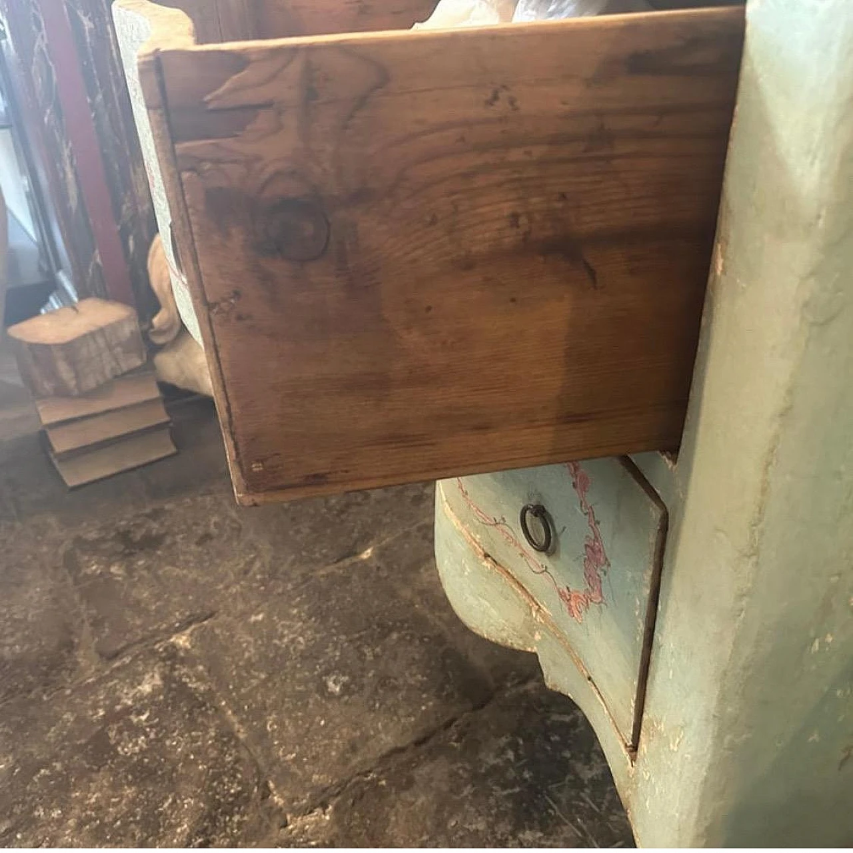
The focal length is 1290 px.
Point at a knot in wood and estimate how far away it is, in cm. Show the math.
Location: (291, 230)
Endpoints: (254, 228), (328, 232)
Apparent size = √((328 - 254)² + (232 - 228)²) = 74 px
True size ≈ 4.4 cm
Depth = focal length × true size / apparent size = 1290 × 4.4 / 74 = 76.7 cm
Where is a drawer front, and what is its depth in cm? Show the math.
Location: (577, 561)
Endpoints: (521, 471), (639, 719)
Apparent size = √((639 - 521)² + (719 - 471)²) = 275 px
True size ≈ 21.6 cm
Depth = focal length × true size / apparent size = 1290 × 21.6 / 275 = 101.3 cm
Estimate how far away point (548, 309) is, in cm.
80.3
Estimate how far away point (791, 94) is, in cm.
73.3
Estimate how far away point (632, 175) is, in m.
0.776
